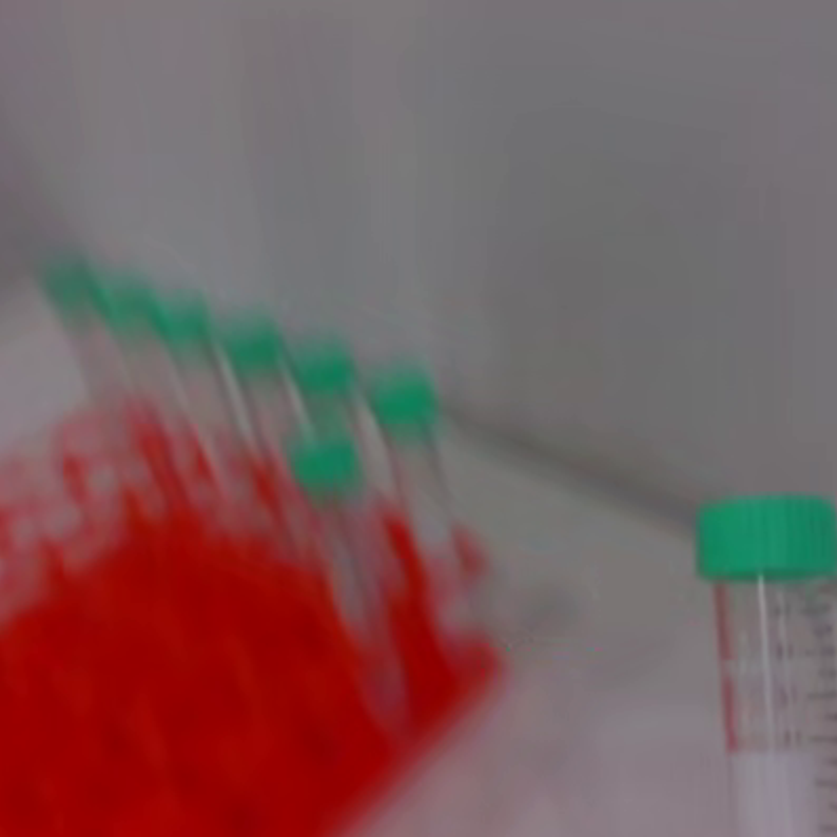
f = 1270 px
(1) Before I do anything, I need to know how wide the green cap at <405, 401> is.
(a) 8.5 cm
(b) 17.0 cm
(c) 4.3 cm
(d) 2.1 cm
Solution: d
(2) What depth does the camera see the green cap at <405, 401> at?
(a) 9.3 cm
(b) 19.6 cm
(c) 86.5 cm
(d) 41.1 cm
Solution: d
